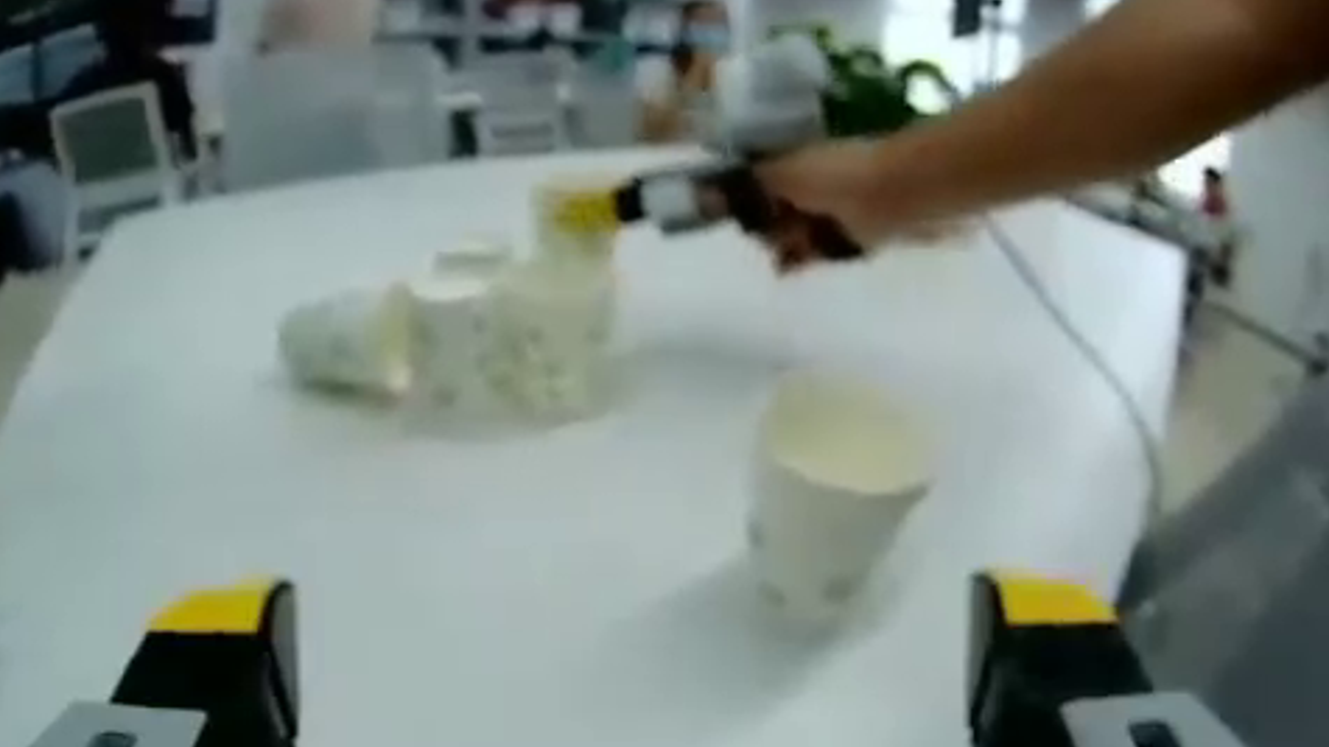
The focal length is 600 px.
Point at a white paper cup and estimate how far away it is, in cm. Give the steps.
Position in the image: (558, 309)
Opposite edges: (505, 341), (608, 341)
Size in the image = 608 − 505 = 103 px
Actual size ≈ 6.1 cm
Distance from the camera = focal length × actual size / size in the image = 600 × 6.1 / 103 = 35.5 cm
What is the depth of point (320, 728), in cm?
16.5
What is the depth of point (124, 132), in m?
1.362
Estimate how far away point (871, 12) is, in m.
4.959
